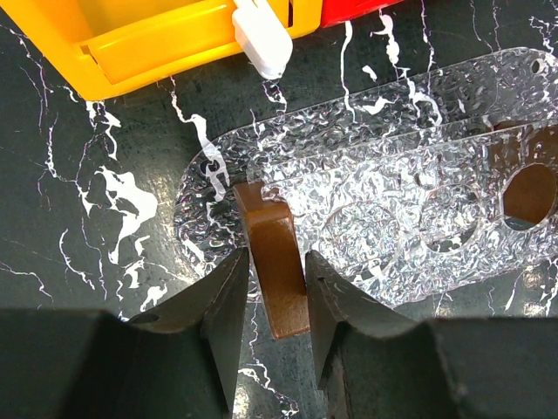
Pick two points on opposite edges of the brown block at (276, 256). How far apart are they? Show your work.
Actual size ~ 1.9 cm
Edges: (254, 262), (298, 251)
Size in pixels = sqrt((298 - 254)**2 + (262 - 251)**2) = 45 px
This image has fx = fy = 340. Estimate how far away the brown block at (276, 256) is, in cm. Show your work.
Depth = focal length * actual size / size in pixels = 340 * 1.9 / 45 = 14.4 cm
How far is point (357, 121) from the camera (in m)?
0.215
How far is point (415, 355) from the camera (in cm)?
4.6
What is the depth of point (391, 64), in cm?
21.2
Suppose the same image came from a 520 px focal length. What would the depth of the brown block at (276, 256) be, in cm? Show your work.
Depth = focal length * actual size / size in pixels = 520 * 1.9 / 45 = 22.0 cm
